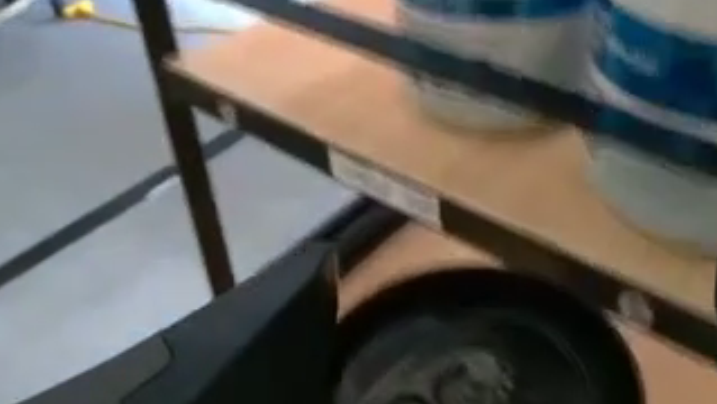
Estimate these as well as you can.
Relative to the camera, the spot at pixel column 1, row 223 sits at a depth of 1.70 m.
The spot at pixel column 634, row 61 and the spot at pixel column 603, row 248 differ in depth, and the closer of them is the spot at pixel column 634, row 61.
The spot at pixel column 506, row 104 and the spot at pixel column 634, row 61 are 0.03 m apart.
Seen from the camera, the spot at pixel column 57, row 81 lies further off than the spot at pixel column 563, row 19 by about 2.05 m.
